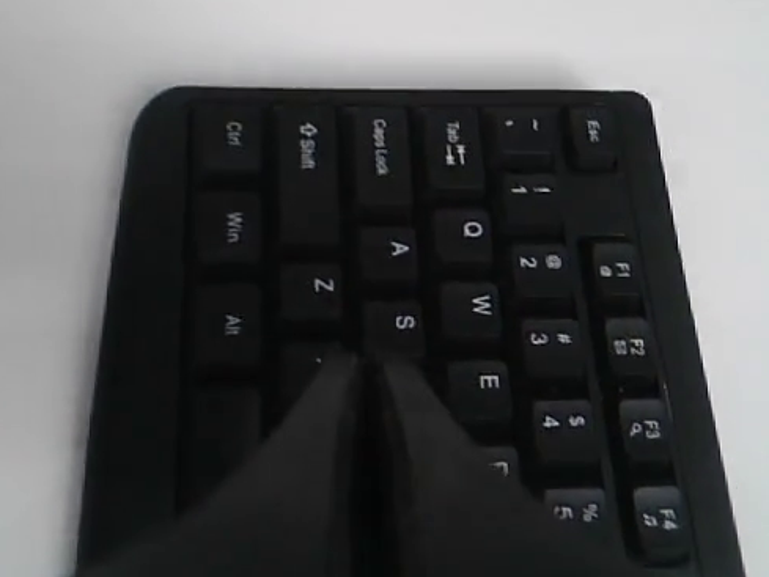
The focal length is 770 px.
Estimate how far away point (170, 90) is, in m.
0.203
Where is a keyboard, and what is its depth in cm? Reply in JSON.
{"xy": [482, 238], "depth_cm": 19.1}
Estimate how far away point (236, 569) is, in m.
0.060
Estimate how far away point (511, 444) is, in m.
0.177
